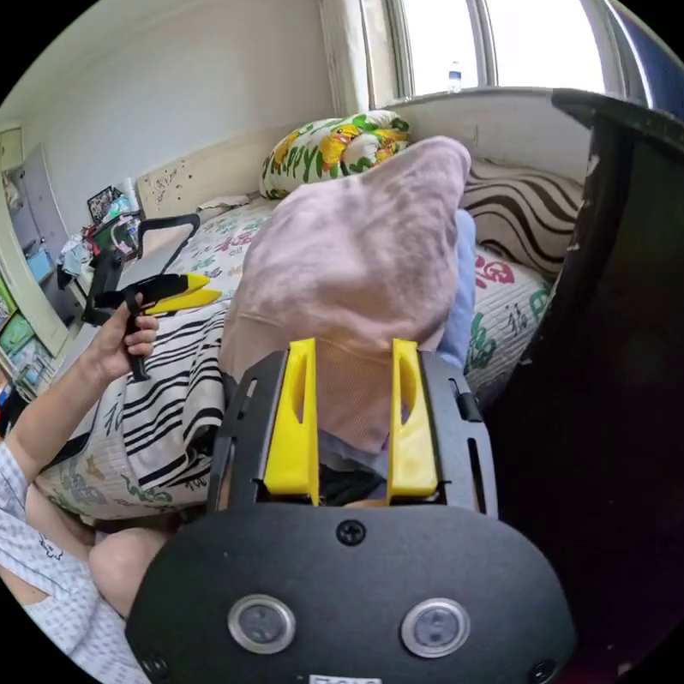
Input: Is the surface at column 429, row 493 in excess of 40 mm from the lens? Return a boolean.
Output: true
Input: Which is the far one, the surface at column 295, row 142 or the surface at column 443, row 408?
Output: the surface at column 295, row 142
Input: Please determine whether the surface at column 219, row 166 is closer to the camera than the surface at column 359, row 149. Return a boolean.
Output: false
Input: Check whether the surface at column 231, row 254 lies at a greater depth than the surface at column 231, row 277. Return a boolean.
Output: true
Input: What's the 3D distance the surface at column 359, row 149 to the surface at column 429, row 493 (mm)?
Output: 1278 mm
